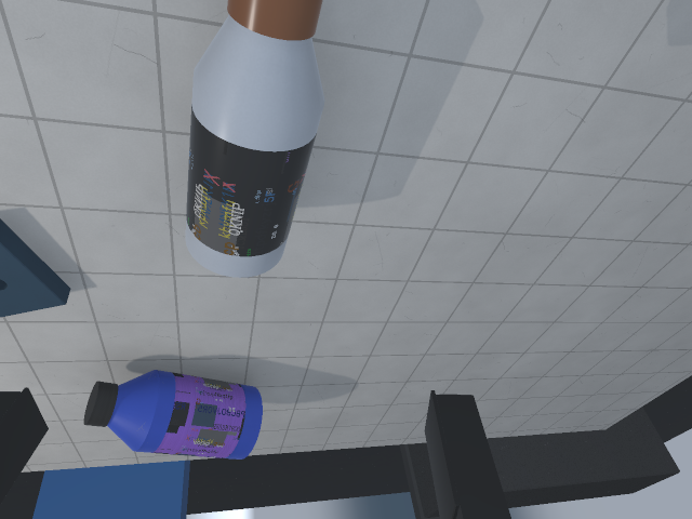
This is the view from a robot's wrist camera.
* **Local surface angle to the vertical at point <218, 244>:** 67 deg
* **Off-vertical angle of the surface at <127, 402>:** 13 deg
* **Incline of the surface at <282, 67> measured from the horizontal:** 29 deg
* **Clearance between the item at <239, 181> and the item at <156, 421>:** 159 mm
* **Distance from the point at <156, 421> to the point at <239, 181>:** 225 mm
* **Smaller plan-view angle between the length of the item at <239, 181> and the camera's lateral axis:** 74 deg
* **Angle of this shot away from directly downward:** 50 deg
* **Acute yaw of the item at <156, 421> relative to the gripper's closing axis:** 36 deg
